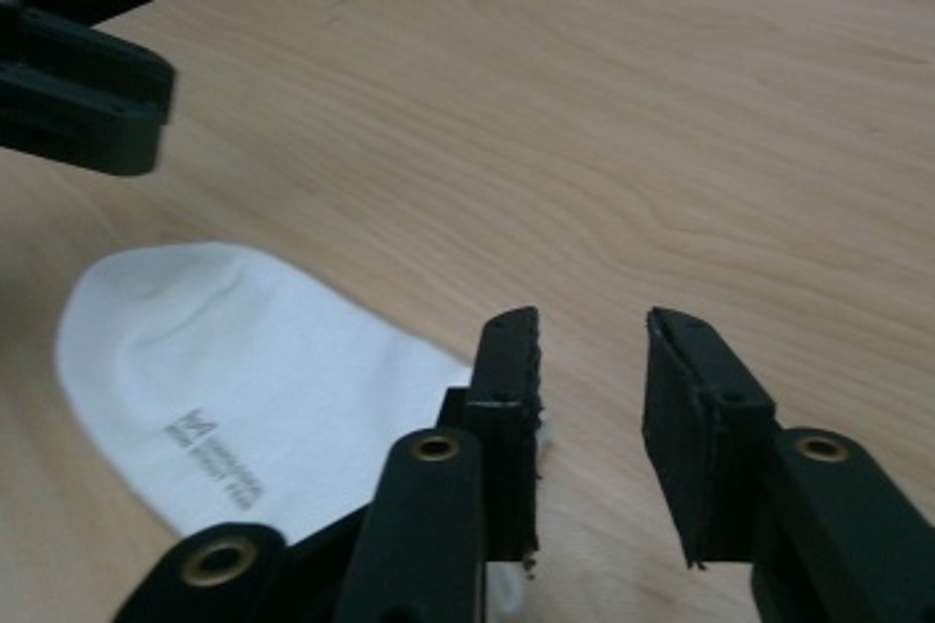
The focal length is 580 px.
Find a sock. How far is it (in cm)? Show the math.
Location: (246, 360)
Endpoints: (167, 520), (303, 276)
Size in pixels = √((303 − 167)² + (520 − 276)²) = 279 px
Real size ≈ 8.7 cm
Distance = focal length × real size / size in pixels = 580 × 8.7 / 279 = 18.1 cm
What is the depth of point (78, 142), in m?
0.169
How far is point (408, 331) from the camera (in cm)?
19.6
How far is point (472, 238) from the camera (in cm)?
22.2
